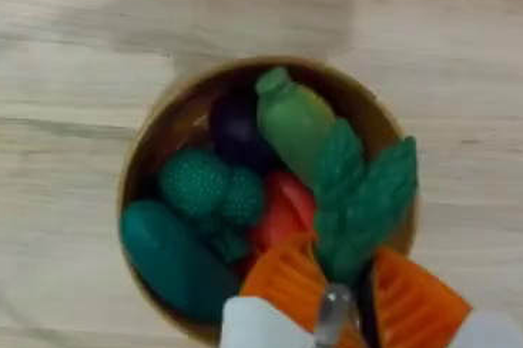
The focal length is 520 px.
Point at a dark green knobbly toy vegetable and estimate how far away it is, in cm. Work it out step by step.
Pixel: (213, 191)
Opposite edges: (177, 153), (248, 226)
Apparent size = √((248 - 177)² + (226 - 153)²) = 102 px
Real size ≈ 5.1 cm
Distance = focal length · real size / apparent size = 520 · 5.1 / 102 = 26.0 cm
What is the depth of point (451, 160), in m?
0.343
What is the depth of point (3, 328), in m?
0.352
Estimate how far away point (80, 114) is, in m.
0.328
